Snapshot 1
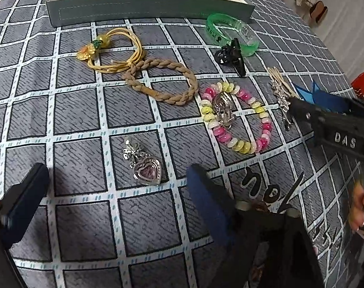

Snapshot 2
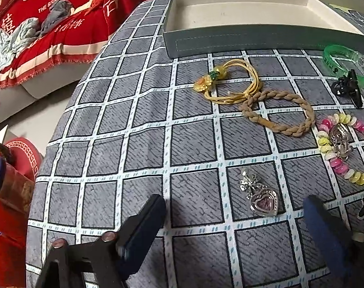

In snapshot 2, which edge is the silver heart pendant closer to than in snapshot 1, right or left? right
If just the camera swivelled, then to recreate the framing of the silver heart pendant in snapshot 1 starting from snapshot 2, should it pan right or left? right
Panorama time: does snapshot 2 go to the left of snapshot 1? yes
